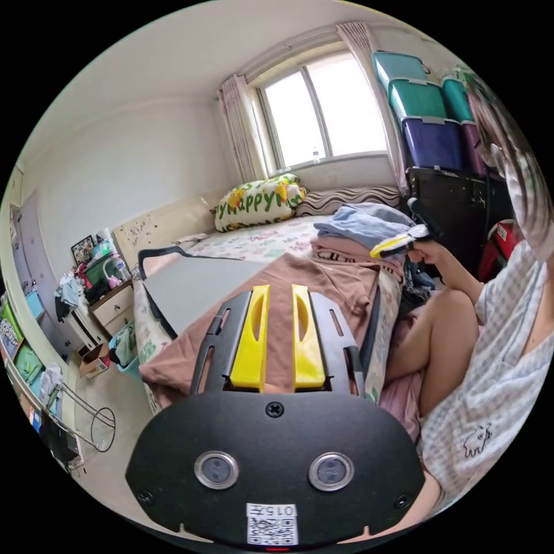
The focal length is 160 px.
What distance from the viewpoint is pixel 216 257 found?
3.939 ft

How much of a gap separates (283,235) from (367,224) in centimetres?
68.9

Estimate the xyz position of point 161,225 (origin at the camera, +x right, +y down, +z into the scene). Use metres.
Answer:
(-1.763, -0.847, 1.964)

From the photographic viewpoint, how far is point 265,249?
3.394 feet

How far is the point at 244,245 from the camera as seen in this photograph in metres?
1.26

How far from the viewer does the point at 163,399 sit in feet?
0.87

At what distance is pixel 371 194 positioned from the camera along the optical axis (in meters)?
1.35

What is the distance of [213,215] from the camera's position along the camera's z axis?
2.51 metres

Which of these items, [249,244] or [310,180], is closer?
[249,244]

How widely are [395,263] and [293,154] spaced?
7.997 feet

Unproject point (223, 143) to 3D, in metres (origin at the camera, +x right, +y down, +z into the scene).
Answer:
(-1.058, -2.615, 2.285)

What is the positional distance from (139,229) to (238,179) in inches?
73.39

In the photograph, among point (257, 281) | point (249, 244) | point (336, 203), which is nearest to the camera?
point (257, 281)

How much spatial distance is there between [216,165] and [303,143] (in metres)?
1.63

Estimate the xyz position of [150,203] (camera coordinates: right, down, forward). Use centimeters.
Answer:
(-194.7, -119.5, 181.3)

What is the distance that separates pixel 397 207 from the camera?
123.9 cm

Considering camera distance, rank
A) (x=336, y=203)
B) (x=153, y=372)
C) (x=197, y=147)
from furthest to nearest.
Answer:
(x=197, y=147) > (x=336, y=203) > (x=153, y=372)

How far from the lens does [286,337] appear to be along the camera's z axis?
0.35 meters

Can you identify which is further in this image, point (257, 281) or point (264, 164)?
point (264, 164)

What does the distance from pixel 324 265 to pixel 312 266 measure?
0.264ft

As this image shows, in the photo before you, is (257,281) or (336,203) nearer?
(257,281)

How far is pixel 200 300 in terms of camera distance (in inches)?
25.14

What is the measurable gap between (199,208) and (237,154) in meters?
1.13
